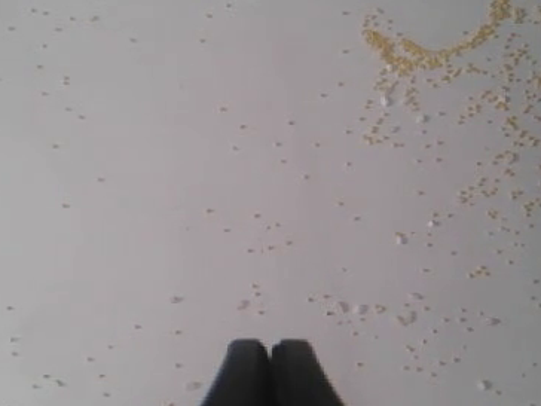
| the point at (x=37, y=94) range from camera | 12.1 in |
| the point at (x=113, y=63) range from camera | 12.2 in |
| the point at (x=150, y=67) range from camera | 12.3 in |
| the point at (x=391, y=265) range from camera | 12.6 in |
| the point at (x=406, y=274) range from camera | 12.6 in |
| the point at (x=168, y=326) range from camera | 12.3 in |
